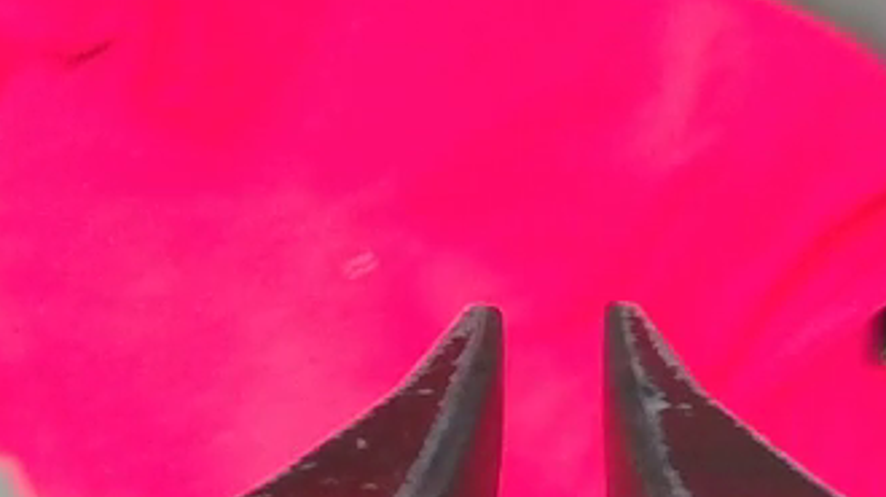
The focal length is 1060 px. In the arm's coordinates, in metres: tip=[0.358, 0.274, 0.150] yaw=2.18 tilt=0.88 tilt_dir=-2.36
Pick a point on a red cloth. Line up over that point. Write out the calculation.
Red cloth: at (143, 111)
Spot straight below the gripper: (649, 256)
Offset right in the image ≈ -0.145 m
Offset up in the image ≈ 0.037 m
Image right, in the arm's axes = (cos(yaw), sin(yaw)) = (cos(2.18), sin(2.18)) = (-0.572, 0.820)
Image up, in the arm's axes = (-sin(yaw), cos(yaw)) = (-0.820, -0.572)
Move = offset right × image right + offset up × image up = -0.145 × (-0.572, 0.820) + 0.037 × (-0.820, -0.572) = (0.053, -0.140) m
Goal = tip + move = (0.358, 0.274) + (0.053, -0.140) = (0.411, 0.134) m
Distance to move = √(0.053² + (-0.140)²) = 0.150 m
Lined up already (within 0.02 m)? 0.150 ≥ 0.02, so no
